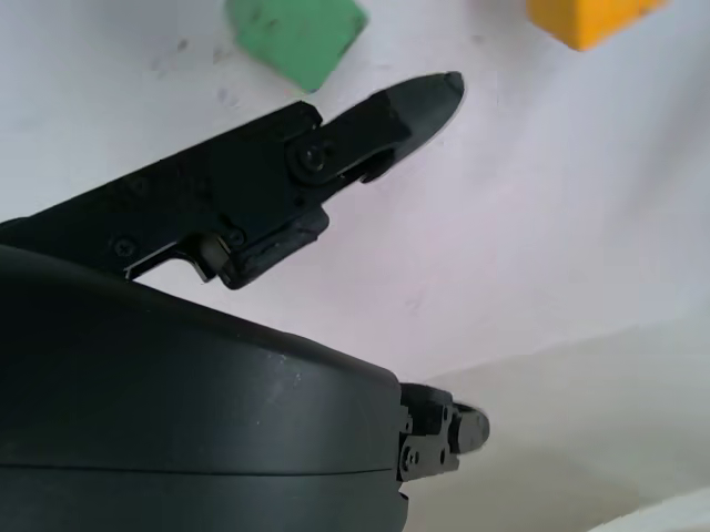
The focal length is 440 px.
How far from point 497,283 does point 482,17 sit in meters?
0.309

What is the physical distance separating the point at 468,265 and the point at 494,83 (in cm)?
20.3

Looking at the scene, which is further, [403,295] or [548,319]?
[548,319]

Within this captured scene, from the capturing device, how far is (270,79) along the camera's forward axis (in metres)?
0.264

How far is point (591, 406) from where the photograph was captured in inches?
27.96

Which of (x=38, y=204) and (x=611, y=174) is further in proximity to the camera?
(x=611, y=174)

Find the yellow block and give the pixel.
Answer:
[588,21]

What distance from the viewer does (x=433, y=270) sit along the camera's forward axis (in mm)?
456

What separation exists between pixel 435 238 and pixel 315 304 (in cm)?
13.4

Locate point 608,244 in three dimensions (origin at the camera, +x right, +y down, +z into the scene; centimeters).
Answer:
(30.1, -2.8, 53.4)

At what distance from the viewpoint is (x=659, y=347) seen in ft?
2.500

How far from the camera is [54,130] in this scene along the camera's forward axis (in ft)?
0.806

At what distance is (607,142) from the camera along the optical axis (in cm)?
40.1

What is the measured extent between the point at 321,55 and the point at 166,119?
0.108 metres

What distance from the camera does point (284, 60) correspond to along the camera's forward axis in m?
0.219

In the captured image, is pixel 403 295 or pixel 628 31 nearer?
pixel 628 31

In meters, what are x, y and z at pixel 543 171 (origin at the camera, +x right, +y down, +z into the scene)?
(0.165, -0.089, 0.402)

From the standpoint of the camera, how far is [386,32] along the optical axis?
0.267m
